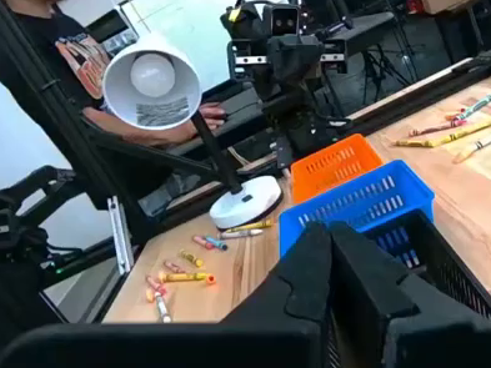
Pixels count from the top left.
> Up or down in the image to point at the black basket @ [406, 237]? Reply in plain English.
Down, toward the black basket @ [406, 237].
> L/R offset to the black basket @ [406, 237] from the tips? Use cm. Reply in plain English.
That's 9.0 centimetres right.
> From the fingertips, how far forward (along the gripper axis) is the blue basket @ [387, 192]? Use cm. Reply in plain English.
About 33.0 centimetres along the axis.
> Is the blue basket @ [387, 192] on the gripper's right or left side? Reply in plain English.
Looks like right.
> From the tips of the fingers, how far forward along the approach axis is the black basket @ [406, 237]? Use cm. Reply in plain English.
22.2 centimetres forward.
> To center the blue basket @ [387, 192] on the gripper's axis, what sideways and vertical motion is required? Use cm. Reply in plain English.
Shift 9.6 centimetres right and 13.4 centimetres down.
